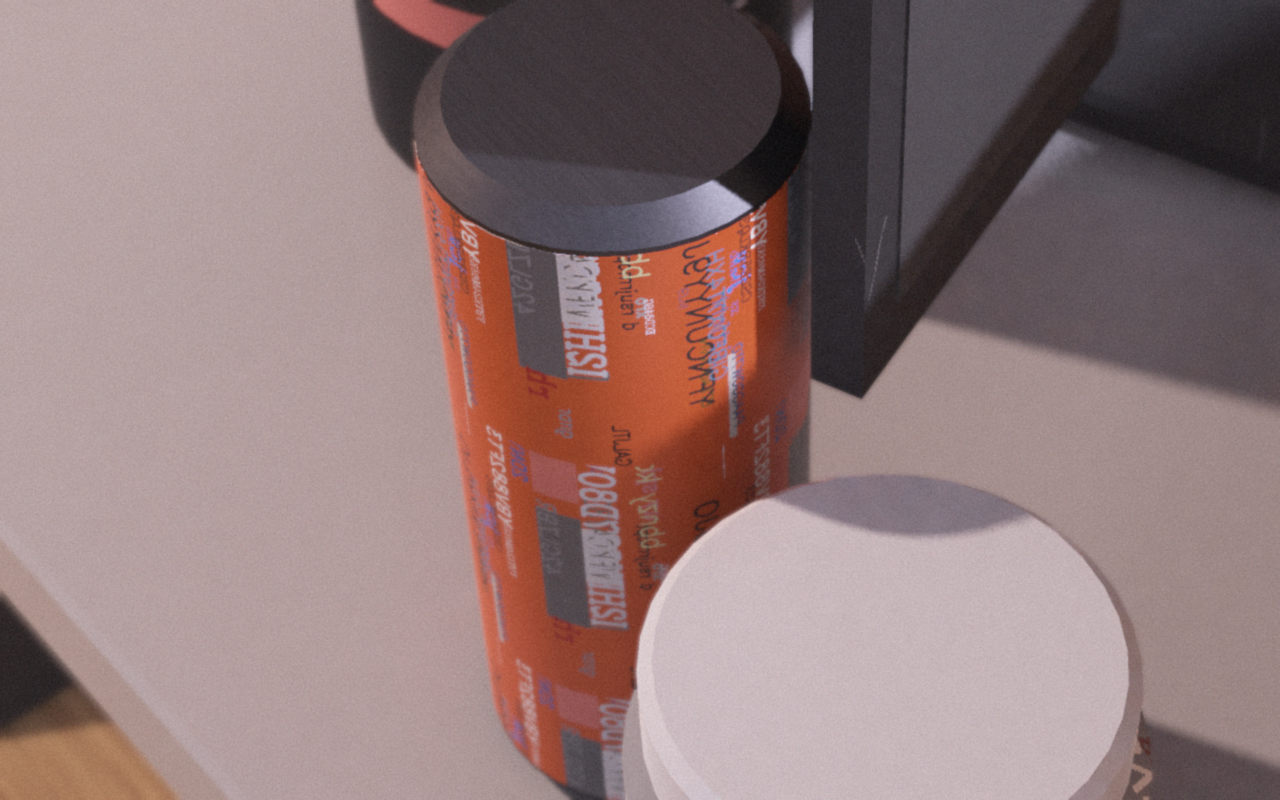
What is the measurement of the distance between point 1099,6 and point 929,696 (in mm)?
117

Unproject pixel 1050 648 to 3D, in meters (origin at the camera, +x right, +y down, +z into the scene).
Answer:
(0.051, 0.031, 0.340)

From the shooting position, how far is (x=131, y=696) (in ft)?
1.537

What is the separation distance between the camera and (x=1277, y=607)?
0.463 metres

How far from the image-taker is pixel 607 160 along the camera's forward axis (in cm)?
34.9

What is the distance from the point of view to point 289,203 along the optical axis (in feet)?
1.772

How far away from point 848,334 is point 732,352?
0.051ft

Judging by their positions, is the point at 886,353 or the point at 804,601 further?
the point at 886,353

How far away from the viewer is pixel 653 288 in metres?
0.349

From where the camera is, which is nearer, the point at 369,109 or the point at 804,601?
the point at 804,601

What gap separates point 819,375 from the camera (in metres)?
0.372

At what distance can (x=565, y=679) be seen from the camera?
0.416m

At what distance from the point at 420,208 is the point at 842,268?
0.197 m

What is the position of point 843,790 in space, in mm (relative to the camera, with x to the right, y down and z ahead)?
(24, 47, 327)

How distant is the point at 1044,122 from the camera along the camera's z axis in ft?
1.302

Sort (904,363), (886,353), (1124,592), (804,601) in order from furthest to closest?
(904,363)
(1124,592)
(886,353)
(804,601)

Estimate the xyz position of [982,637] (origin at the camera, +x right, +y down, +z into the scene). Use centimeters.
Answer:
(4.3, 3.0, 34.1)

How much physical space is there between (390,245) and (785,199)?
0.190 m

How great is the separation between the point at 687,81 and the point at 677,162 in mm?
16

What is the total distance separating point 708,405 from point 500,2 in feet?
0.489

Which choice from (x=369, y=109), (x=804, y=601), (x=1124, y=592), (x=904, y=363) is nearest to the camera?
(x=804, y=601)

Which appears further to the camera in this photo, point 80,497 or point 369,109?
point 369,109

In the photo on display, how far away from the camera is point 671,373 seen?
1.186 ft
